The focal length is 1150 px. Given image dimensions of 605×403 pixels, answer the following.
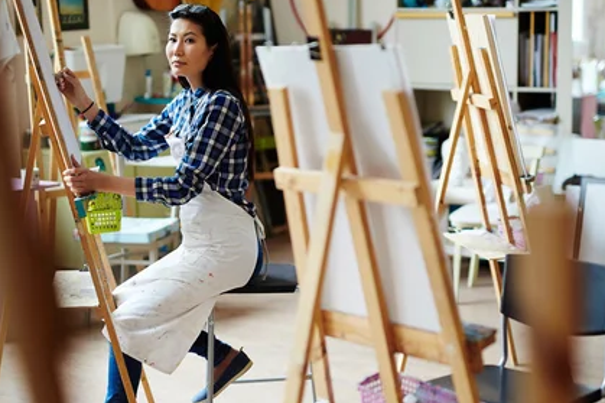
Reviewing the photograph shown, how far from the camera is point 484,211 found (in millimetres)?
4045

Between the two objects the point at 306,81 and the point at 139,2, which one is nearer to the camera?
the point at 306,81

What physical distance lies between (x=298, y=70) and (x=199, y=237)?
4.02 ft

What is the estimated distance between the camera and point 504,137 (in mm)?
3662

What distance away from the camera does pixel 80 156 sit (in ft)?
11.0

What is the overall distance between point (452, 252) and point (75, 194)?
9.61 feet

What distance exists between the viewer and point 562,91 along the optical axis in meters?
5.99

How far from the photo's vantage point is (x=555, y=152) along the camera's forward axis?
19.6 ft

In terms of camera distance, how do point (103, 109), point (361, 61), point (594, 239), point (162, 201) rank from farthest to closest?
1. point (594, 239)
2. point (103, 109)
3. point (162, 201)
4. point (361, 61)

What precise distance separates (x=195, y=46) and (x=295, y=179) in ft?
4.05

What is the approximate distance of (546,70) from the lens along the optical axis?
20.0 ft

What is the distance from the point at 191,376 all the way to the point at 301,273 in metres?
2.08

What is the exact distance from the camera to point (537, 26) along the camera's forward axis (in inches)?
242

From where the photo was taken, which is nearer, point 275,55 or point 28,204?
point 28,204

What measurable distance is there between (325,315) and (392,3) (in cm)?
477

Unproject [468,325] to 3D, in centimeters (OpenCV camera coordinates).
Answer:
(31, 24, 217)

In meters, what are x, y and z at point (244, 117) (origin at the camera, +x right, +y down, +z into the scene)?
(-0.17, -0.24, 3.34)

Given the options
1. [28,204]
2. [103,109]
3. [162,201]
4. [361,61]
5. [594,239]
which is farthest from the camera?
[594,239]

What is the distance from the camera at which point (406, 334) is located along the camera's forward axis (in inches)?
87.1

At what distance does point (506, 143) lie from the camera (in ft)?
12.0

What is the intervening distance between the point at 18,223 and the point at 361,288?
1638mm

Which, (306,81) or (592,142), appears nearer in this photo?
(306,81)

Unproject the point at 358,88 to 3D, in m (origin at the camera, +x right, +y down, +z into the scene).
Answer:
(0.10, -0.21, 2.14)
